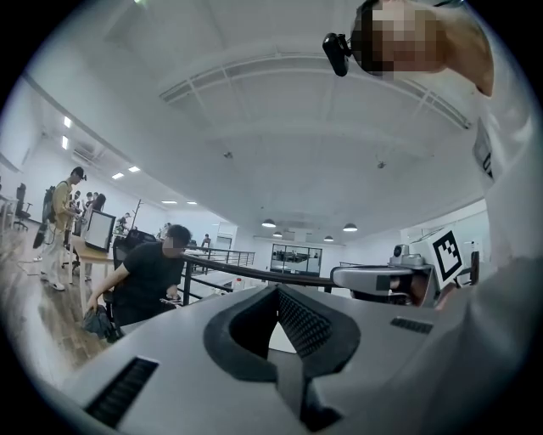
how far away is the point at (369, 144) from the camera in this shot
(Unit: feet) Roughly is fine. 7 feet
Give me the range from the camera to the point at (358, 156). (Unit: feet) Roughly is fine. 8 feet
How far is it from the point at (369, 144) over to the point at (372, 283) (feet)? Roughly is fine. 10 feet
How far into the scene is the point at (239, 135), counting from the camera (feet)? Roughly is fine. 8 feet
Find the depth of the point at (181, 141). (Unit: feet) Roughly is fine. 7 feet
